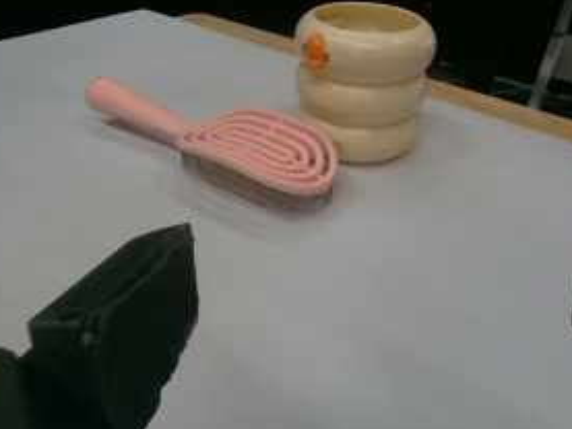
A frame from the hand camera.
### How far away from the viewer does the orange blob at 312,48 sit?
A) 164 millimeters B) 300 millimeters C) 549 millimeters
B

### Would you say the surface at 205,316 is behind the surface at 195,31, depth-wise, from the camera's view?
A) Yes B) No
B

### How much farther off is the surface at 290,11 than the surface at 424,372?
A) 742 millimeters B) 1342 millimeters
B

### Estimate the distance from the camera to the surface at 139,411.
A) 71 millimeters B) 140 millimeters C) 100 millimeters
A

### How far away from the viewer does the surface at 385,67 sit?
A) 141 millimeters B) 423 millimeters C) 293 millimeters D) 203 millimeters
C

